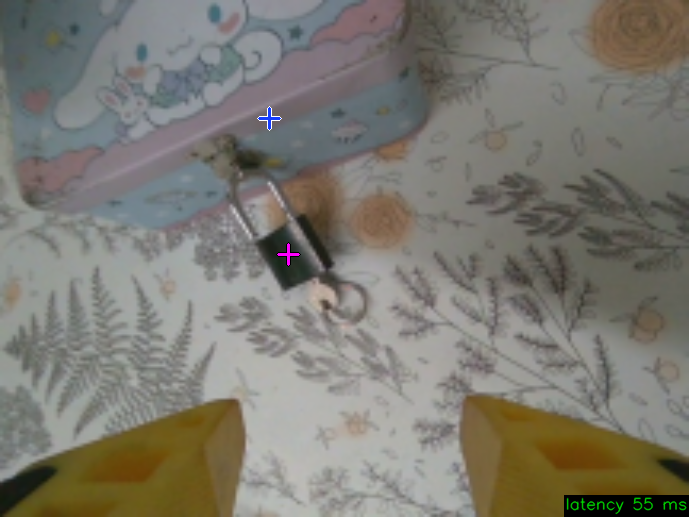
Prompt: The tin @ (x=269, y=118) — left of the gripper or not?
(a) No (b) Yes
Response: (b) Yes

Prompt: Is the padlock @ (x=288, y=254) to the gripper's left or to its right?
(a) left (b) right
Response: (a) left

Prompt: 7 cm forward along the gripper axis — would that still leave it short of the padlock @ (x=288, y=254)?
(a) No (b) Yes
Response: (b) Yes

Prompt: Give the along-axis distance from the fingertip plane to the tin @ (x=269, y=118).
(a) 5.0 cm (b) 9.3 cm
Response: (b) 9.3 cm

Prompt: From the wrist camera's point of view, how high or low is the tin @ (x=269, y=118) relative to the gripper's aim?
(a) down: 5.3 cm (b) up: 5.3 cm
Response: (b) up: 5.3 cm

